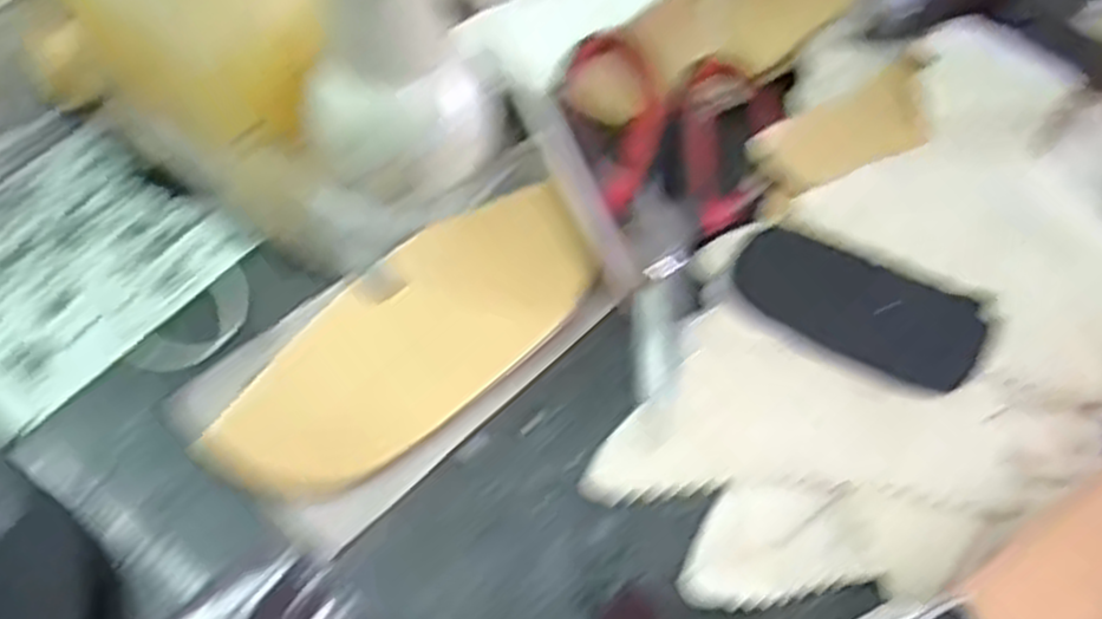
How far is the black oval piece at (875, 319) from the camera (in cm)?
38.1
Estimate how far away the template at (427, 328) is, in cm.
34.9
